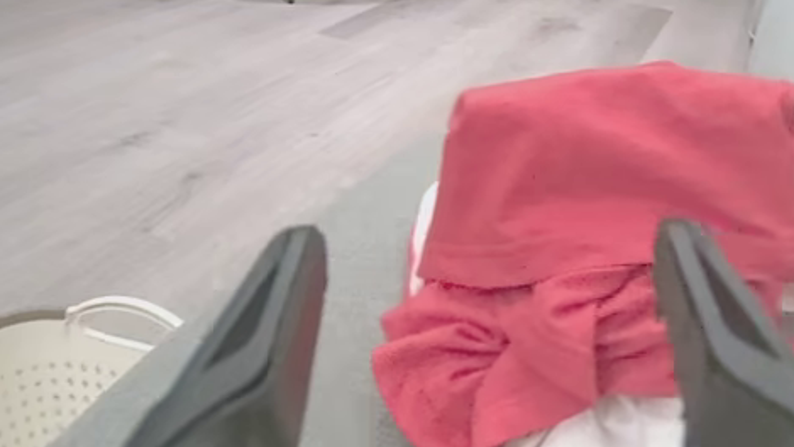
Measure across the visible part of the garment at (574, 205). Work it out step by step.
True size ≈ 12.4 cm
Edge pixels: (524, 81), (653, 396)
Size in the image = √((653 - 524)² + (396 - 81)²) = 340 px
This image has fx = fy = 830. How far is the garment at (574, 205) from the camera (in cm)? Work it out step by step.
Depth = focal length × true size / size in the image = 830 × 12.4 / 340 = 30.3 cm
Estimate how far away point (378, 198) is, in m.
0.494
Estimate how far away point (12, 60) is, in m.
1.585
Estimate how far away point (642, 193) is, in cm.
31.1
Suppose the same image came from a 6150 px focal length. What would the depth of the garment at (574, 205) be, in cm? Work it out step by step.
Depth = focal length × true size / size in the image = 6150 × 12.4 / 340 = 224.3 cm
